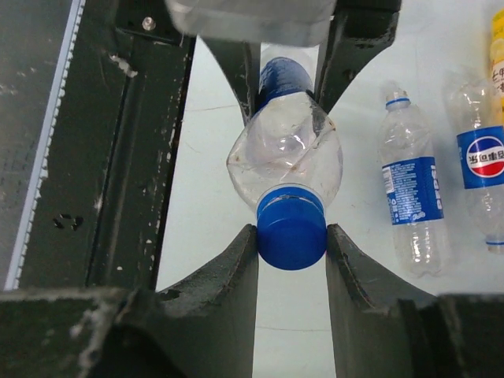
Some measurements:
[INFO] width of the blue cap in scene: 1.1 in
[INFO] farther from viewpoint the blue label near (410, 175) vs the blue cap: The blue label
[INFO] the blue label near (410, 175) width estimate: 2.4 in
[INFO] 3D distance between the blue label near (410, 175) and the blue cap near (290, 210): 12.0 in
